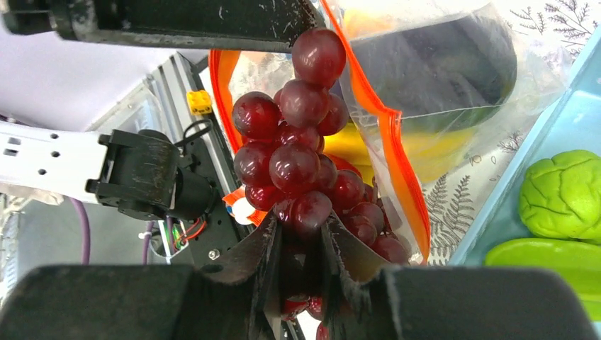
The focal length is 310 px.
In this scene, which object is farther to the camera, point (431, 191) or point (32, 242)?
point (32, 242)

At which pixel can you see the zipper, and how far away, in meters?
(397,155), 0.139 meters

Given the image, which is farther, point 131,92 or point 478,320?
point 131,92

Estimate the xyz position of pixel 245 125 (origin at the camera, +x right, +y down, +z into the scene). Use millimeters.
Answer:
(-24, -20, 130)

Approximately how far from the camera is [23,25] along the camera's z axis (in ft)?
0.269

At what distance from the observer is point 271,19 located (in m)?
0.109

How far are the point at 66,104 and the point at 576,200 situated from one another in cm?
73.1

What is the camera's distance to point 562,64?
0.294 meters

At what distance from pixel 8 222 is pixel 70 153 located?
540mm

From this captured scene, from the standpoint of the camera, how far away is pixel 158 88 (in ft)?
1.819

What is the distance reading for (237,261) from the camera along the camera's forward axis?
0.260 ft

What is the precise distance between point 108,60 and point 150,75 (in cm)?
7.0

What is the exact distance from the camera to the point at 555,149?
0.899ft

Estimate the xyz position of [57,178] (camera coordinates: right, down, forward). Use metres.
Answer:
(-0.221, 0.005, 0.272)

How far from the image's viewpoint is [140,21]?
0.303 ft

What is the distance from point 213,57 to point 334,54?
0.157 ft

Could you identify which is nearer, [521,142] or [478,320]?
[478,320]

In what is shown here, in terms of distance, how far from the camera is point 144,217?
33.8cm
